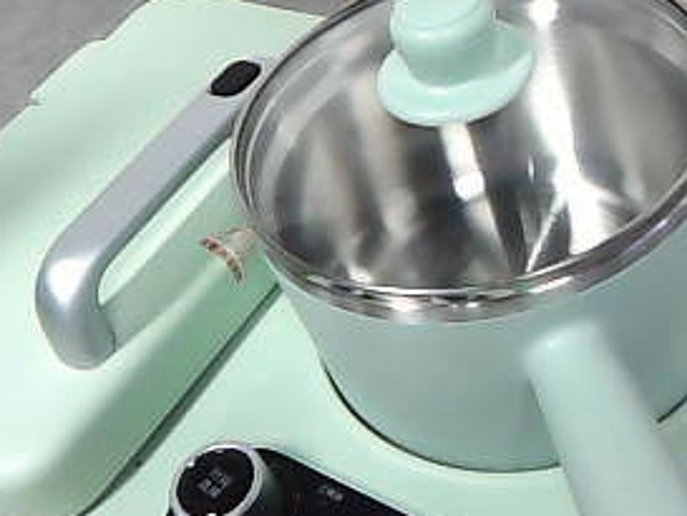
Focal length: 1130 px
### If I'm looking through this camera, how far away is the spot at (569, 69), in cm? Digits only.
35.5

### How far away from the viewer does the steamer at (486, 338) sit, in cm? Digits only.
31.5

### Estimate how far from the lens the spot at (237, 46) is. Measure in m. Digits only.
0.509

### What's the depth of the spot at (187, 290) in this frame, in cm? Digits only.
42.4

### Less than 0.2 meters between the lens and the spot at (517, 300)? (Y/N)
N

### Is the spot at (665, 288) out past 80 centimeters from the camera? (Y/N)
N

